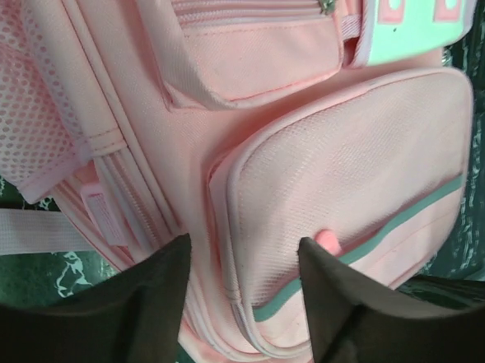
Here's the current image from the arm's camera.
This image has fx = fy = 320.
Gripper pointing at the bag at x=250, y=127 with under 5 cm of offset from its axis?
yep
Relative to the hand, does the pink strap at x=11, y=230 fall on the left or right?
left
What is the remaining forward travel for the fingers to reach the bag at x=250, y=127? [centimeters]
4.4
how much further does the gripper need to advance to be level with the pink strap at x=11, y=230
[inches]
0.9
